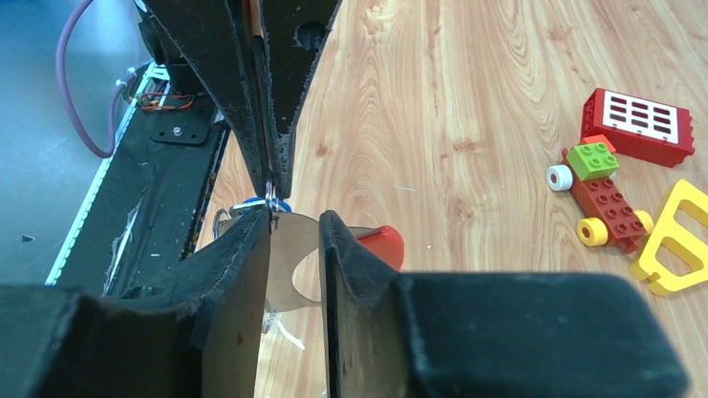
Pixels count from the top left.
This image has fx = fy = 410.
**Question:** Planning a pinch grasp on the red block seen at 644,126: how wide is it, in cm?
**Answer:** I'd say 6.9 cm.

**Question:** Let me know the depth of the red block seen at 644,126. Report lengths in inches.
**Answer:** I'd estimate 17.6 in.

